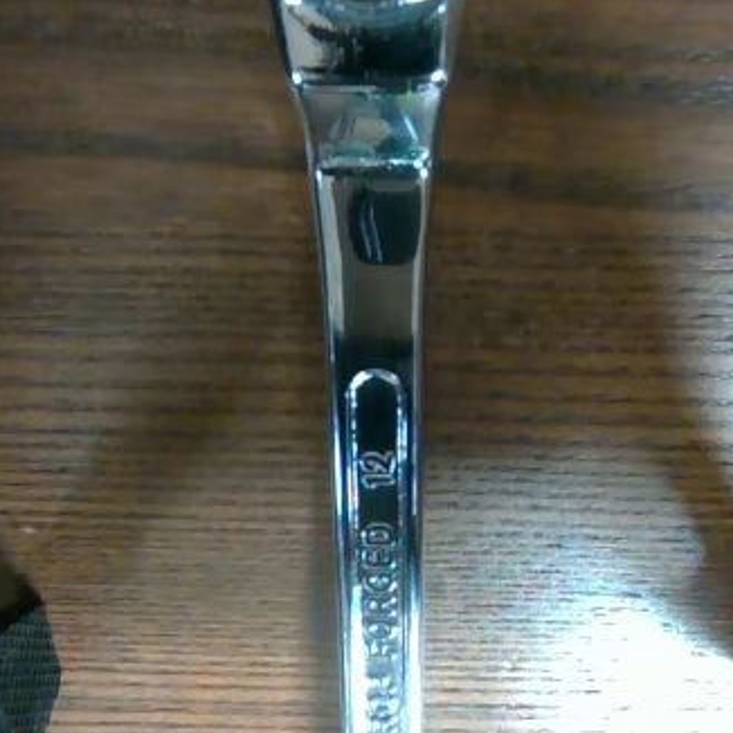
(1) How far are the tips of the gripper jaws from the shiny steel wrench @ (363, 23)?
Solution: Around 7.3 cm
